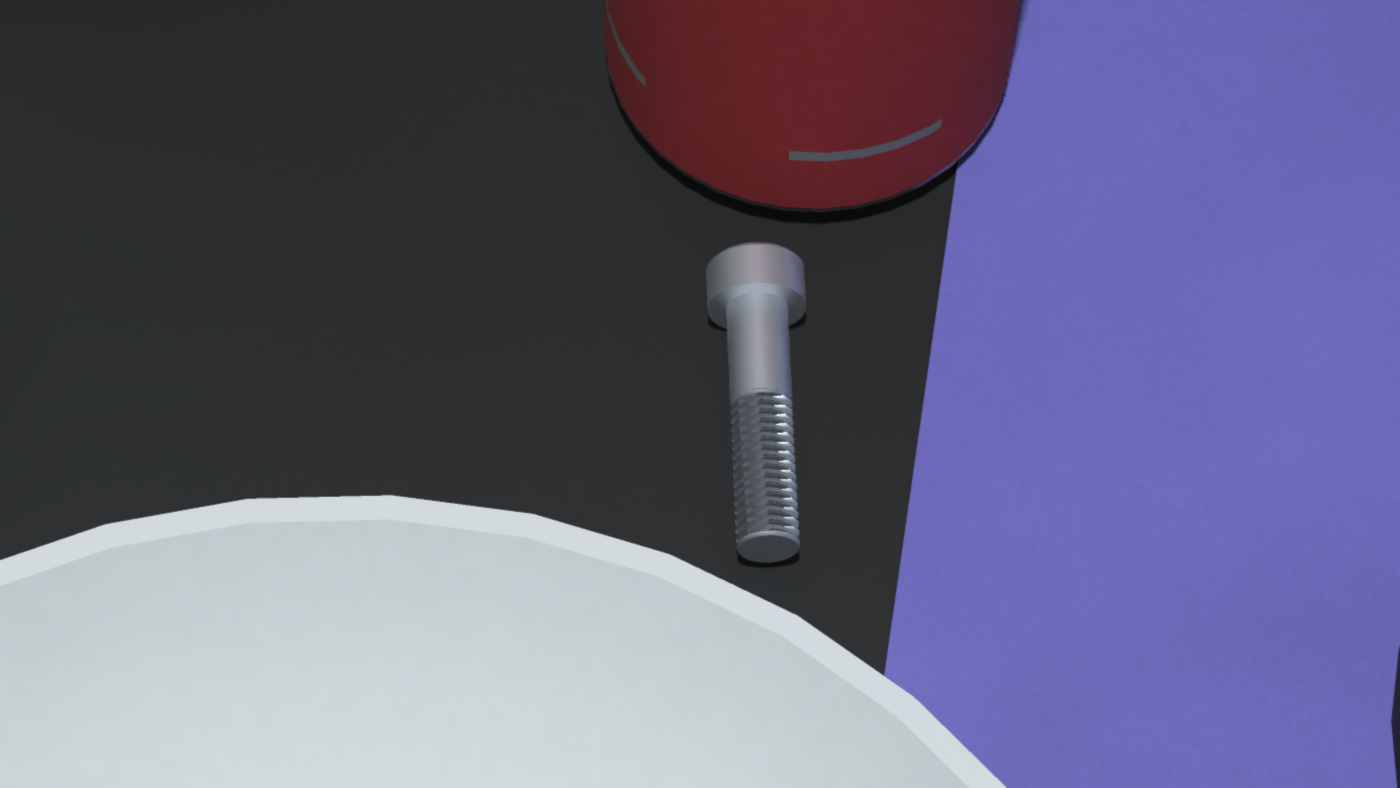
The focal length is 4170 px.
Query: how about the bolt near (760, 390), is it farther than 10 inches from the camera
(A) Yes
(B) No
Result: (A)
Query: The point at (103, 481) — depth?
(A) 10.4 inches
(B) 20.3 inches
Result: (B)
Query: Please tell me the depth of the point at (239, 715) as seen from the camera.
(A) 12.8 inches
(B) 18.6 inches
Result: (B)
